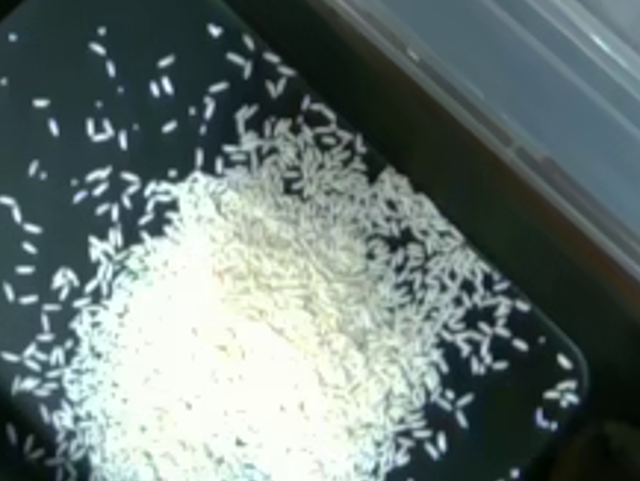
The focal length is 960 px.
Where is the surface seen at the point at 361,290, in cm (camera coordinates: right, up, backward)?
(1.3, -1.7, -35.6)

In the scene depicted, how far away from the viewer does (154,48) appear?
1.129ft

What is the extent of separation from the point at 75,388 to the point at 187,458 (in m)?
0.05

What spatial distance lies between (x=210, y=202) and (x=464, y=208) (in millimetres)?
92

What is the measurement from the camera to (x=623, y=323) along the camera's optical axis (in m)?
0.37

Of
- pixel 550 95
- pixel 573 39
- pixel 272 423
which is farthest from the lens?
pixel 272 423

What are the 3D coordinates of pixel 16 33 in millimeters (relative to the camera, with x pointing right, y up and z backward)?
(-111, 75, -333)

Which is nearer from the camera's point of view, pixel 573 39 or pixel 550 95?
pixel 573 39

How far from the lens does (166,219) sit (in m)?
0.34

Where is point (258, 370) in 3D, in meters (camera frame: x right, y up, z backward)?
(-0.023, -0.045, -0.346)

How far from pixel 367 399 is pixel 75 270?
0.11m

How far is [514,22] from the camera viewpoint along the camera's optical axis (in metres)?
0.29

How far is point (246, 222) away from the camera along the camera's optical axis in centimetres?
34.8

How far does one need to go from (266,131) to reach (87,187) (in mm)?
69

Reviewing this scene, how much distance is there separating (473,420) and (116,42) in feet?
0.61

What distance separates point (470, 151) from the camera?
0.36m

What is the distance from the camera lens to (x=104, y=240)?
13.23 inches

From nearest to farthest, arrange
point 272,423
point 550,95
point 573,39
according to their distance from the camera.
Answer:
point 573,39, point 550,95, point 272,423

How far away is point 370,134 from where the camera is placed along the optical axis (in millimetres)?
360

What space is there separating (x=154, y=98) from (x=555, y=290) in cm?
16.0

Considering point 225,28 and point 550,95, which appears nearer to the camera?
point 550,95

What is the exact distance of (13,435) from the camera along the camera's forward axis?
0.33 metres
